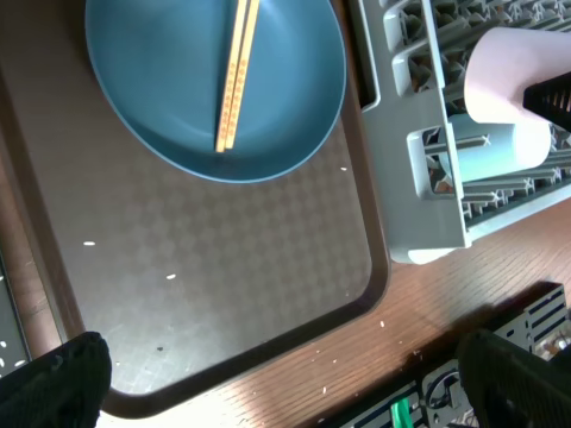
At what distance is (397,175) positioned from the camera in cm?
37.7

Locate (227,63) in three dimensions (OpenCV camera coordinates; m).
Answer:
(-0.046, -0.120, 0.307)

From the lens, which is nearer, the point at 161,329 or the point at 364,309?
the point at 161,329

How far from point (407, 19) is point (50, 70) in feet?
0.959

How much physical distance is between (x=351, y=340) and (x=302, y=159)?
0.205 m

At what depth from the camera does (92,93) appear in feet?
0.934

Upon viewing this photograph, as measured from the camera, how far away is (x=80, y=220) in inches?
11.09

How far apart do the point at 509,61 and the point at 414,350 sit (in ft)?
1.032

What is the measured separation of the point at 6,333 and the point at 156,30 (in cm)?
24.8

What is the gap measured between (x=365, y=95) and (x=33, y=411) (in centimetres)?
37.1

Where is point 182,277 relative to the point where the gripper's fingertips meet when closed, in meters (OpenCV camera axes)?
(-0.083, 0.019, 0.223)

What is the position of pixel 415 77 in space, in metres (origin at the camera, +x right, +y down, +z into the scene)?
(0.118, -0.123, 0.350)

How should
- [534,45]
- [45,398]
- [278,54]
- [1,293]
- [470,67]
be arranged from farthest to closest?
[278,54]
[470,67]
[534,45]
[1,293]
[45,398]

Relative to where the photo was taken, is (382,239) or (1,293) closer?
(1,293)

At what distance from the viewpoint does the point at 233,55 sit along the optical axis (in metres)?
0.305

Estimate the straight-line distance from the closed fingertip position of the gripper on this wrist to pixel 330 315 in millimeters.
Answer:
302

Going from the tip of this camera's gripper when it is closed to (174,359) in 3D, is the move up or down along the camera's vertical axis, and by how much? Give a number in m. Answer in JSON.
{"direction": "down", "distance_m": 0.086}

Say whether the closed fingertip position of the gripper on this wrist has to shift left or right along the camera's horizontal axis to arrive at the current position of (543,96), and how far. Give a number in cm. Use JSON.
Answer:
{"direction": "right", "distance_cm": 18.2}

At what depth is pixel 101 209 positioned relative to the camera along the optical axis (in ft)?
0.947

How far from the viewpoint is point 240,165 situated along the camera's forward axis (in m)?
0.319

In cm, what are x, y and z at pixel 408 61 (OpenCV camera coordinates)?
(11.1, -13.8, 34.8)

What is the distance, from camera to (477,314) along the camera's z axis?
497 mm

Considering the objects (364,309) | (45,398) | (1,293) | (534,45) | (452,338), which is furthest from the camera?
(452,338)

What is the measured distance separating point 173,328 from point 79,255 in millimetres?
94

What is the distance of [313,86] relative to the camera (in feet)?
1.136

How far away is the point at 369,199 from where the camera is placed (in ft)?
1.302

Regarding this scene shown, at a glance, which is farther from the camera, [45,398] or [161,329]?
[161,329]
